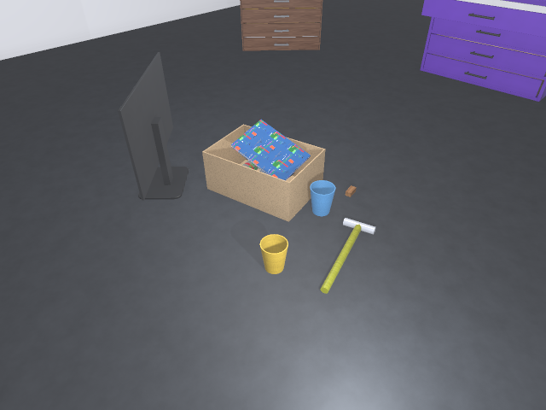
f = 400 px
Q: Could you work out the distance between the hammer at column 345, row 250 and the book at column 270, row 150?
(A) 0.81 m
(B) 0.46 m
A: B
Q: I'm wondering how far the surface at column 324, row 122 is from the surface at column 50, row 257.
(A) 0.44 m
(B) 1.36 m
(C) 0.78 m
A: B
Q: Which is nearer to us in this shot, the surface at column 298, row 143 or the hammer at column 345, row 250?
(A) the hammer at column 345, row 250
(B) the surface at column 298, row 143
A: A
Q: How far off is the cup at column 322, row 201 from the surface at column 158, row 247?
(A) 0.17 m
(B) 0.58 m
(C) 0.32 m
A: B
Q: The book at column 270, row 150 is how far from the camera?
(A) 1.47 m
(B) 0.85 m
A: A
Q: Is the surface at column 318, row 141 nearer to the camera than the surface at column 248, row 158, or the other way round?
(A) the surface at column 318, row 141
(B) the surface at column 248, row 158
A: B
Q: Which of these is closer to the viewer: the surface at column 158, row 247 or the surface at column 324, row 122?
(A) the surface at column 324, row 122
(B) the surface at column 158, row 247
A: B
